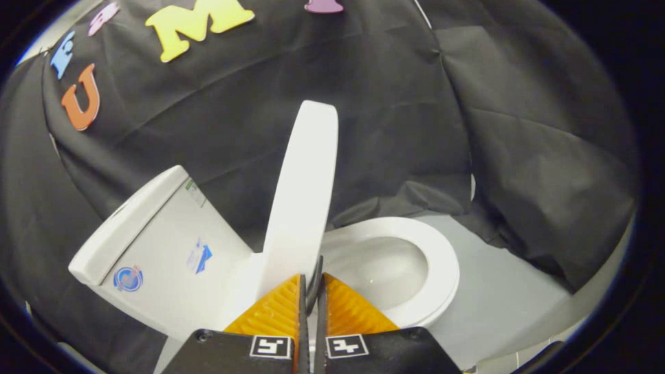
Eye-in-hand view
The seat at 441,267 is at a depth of 14.6in.
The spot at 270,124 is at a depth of 32.7in.
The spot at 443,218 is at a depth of 40.9in.
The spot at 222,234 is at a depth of 19.0in.
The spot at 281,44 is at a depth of 25.1in.
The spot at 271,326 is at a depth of 3.1in.
